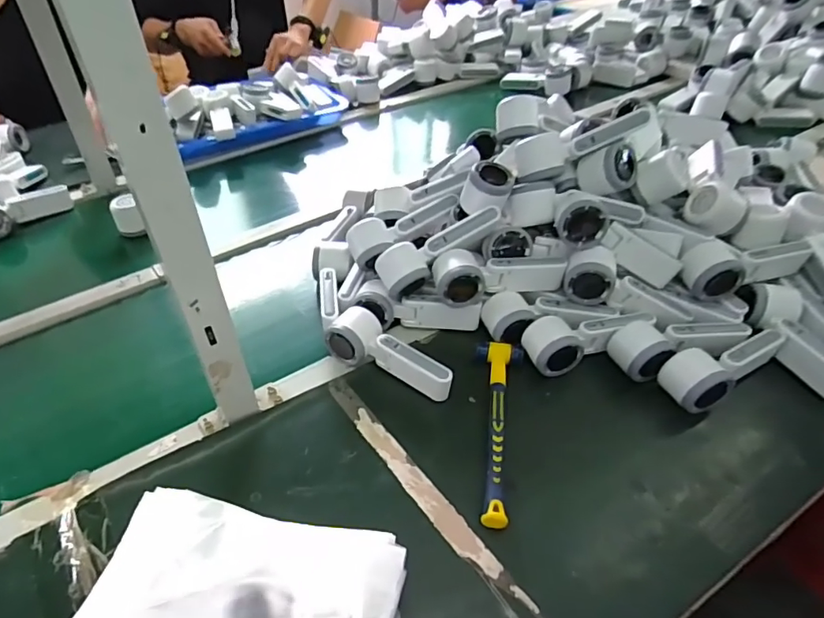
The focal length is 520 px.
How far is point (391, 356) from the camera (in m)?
0.60
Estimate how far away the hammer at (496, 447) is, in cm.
57.5
